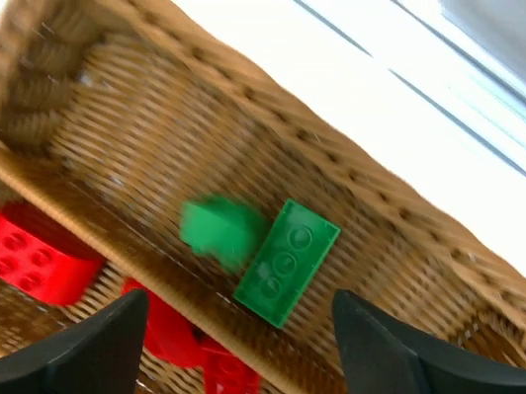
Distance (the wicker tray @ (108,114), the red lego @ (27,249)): 9 cm
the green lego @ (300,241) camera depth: 21 cm
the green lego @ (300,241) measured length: 6 cm
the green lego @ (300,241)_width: 3 cm
